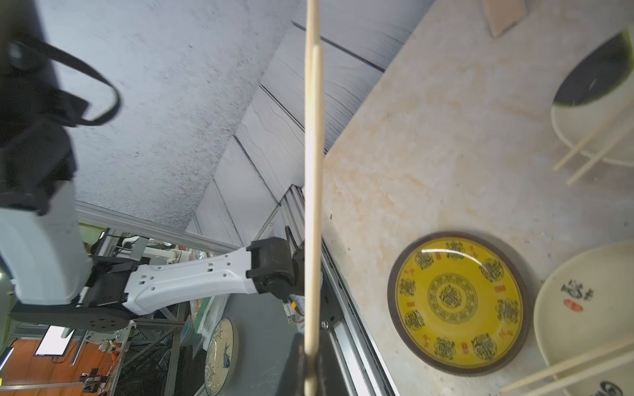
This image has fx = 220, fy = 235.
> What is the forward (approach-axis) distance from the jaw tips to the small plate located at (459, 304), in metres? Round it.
0.13
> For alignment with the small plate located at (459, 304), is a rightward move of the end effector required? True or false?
true
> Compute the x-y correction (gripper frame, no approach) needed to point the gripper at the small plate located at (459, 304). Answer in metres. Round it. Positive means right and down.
0.17, 0.12
